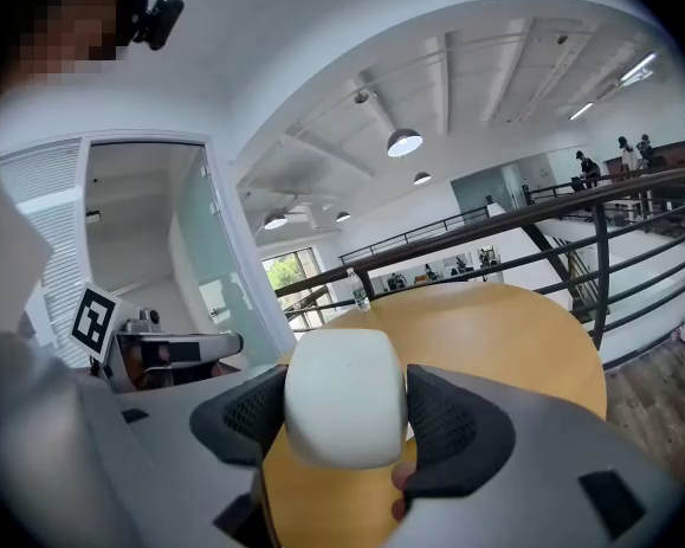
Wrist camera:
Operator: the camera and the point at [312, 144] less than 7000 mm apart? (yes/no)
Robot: yes
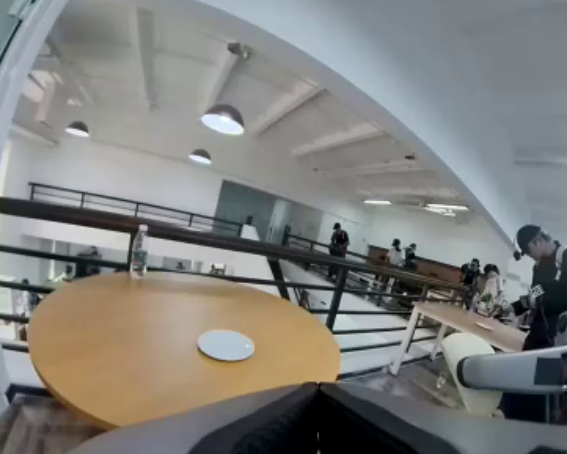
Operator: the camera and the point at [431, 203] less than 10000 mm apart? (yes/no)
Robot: yes
